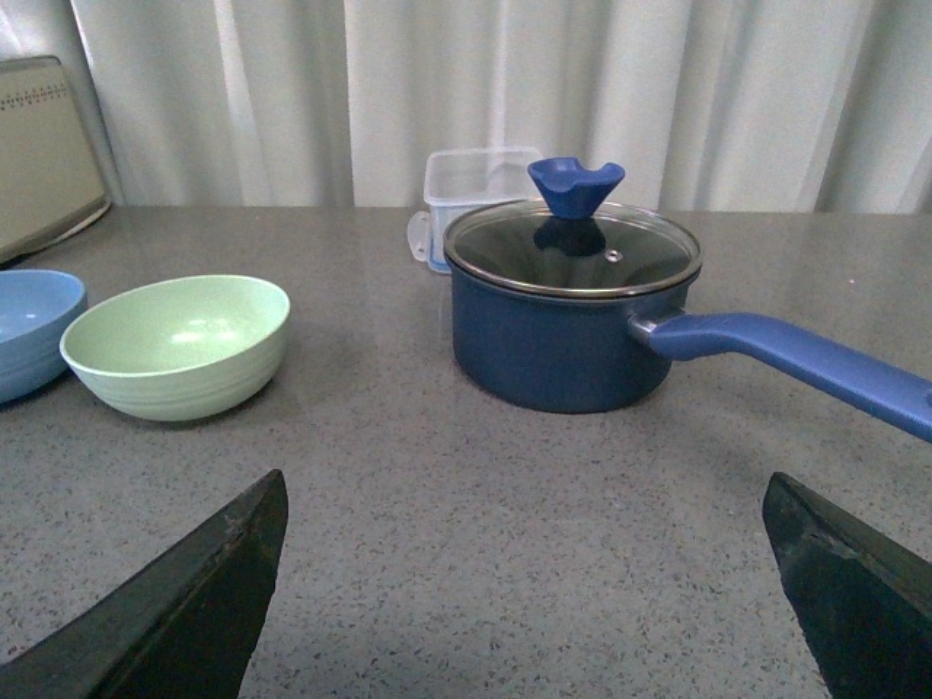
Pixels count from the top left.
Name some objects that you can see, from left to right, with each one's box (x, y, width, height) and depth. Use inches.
light blue bowl: [0, 269, 87, 134]; 17.2 in
beige laptop: [0, 57, 111, 207]; 24.9 in
light green bowl: [60, 275, 230, 146]; 16.3 in
clear plastic container: [408, 147, 134, 127]; 28.4 in
blue saucepan with lid: [444, 159, 488, 282]; 12.5 in

